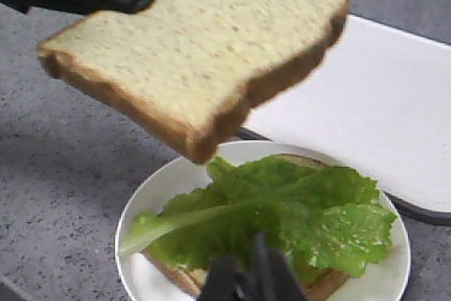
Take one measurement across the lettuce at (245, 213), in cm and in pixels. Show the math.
True size: about 13.8 cm
Endpoints: (165, 206), (391, 227)
Size in pixels = sqrt((391 - 165)^2 + (227 - 206)^2) = 227 px
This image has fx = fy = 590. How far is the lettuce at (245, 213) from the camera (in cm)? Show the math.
Depth = focal length * true size / size in pixels = 590 * 13.8 / 227 = 35.9 cm
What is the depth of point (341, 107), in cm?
50.9
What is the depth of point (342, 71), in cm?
55.5
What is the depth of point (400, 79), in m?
0.545
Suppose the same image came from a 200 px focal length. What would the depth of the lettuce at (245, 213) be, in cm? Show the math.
Depth = focal length * true size / size in pixels = 200 * 13.8 / 227 = 12.2 cm
